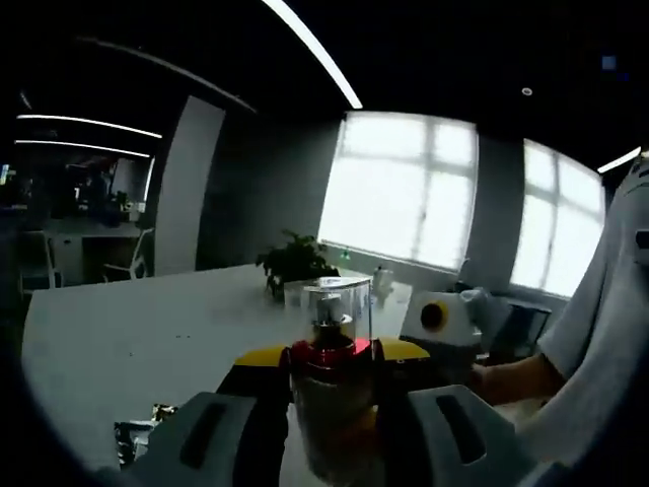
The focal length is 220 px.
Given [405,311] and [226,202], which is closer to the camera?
[405,311]

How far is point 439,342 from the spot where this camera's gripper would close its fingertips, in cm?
10.9

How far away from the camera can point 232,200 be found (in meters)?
3.17

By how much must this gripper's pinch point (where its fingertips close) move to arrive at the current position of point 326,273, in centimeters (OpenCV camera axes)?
(-1.1, 10.7, 99.6)

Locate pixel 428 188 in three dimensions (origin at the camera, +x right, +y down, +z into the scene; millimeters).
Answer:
(1140, -630, 2214)

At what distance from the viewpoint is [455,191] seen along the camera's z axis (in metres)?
2.09

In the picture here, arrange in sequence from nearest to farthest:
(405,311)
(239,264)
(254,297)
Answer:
(254,297), (405,311), (239,264)

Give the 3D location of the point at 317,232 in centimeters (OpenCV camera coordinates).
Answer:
(-13.5, -13.3, 270.7)

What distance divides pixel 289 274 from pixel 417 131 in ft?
7.51

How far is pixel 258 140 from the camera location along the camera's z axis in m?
3.01

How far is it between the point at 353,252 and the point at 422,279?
2.894 ft

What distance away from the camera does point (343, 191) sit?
102.87 inches

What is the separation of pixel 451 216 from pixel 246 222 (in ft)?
9.14

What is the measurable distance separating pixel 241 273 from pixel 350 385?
4.618 ft

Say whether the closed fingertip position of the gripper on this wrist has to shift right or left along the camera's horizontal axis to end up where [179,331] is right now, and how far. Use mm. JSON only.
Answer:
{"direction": "left", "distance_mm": 510}

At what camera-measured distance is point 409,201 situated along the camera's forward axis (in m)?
2.31

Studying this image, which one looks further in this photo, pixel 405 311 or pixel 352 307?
pixel 405 311

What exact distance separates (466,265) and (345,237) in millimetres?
1497

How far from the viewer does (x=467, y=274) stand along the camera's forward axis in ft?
6.60

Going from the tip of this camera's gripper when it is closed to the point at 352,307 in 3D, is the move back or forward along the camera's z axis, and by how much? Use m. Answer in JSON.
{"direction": "back", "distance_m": 0.034}

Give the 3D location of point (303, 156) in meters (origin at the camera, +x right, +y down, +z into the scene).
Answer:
(-0.338, -1.175, 2.743)

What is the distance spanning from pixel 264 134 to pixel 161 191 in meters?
1.78

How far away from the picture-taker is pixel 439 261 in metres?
2.21

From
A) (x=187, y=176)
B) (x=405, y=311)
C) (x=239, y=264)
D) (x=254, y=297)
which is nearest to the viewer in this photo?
(x=254, y=297)

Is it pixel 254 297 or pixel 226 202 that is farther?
pixel 226 202

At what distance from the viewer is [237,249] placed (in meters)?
3.15

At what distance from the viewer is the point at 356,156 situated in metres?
2.52
